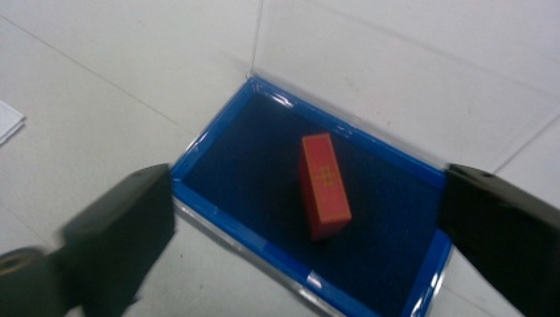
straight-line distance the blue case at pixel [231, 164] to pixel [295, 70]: 3.3 in
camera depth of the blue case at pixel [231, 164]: 5.8 in
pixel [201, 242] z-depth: 5.8 in
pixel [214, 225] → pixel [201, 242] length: 0.7 in
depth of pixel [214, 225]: 5.3 in
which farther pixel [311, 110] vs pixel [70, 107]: pixel [70, 107]
